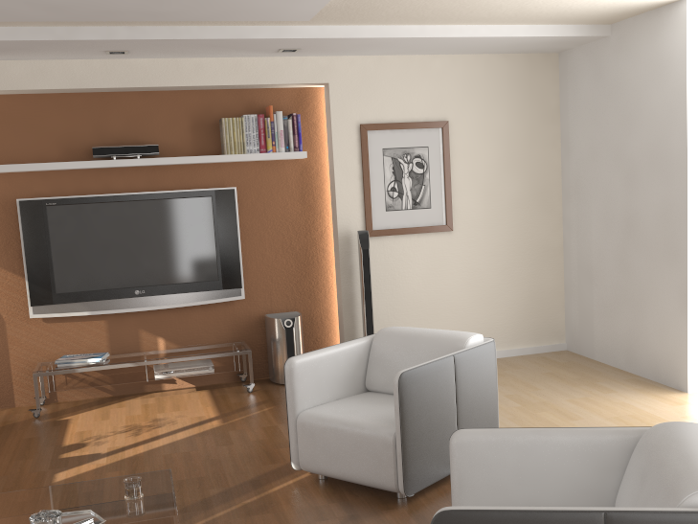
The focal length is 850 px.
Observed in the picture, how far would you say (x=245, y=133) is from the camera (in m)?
6.58

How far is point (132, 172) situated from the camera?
21.5ft

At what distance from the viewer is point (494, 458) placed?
115 inches

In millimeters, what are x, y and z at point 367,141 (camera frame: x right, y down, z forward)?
(145, -943, 6705)

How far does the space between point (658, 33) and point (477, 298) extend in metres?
2.49

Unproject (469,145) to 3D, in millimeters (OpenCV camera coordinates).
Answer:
(985, -951, 6944)

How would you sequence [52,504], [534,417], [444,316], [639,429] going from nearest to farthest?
[639,429]
[52,504]
[534,417]
[444,316]

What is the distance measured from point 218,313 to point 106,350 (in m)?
0.90

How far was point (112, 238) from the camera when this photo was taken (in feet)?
21.2

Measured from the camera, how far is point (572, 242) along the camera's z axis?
707cm

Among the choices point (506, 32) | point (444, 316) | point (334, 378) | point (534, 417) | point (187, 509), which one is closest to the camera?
point (187, 509)

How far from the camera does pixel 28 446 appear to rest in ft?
17.7

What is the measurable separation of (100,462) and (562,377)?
11.0 feet

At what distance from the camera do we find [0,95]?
6.29m

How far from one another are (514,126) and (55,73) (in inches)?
140

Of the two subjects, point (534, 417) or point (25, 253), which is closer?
point (534, 417)

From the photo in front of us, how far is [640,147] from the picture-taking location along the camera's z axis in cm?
603

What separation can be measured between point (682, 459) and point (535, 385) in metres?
3.76

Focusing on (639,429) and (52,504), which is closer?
(639,429)

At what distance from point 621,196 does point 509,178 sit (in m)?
1.05

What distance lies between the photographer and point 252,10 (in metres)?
4.76

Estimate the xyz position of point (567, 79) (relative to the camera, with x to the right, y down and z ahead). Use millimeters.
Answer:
(1788, -1495, 6968)
